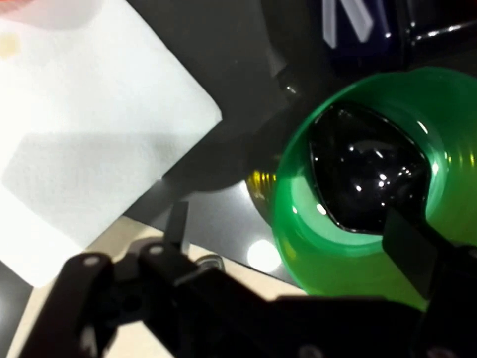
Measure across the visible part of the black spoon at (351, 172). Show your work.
Real size: about 5.2 cm
Edge pixels: (317, 195), (407, 137)
Apparent size = sqrt((407 - 317)^2 + (195 - 137)^2) = 107 px
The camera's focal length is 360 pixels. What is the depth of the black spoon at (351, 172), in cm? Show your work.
Distance from the camera = focal length * real size / apparent size = 360 * 5.2 / 107 = 17.5 cm
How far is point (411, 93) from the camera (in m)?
0.180
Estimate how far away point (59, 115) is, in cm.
19.7
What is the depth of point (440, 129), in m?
0.193
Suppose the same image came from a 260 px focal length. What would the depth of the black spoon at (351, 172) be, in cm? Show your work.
Distance from the camera = focal length * real size / apparent size = 260 * 5.2 / 107 = 12.6 cm
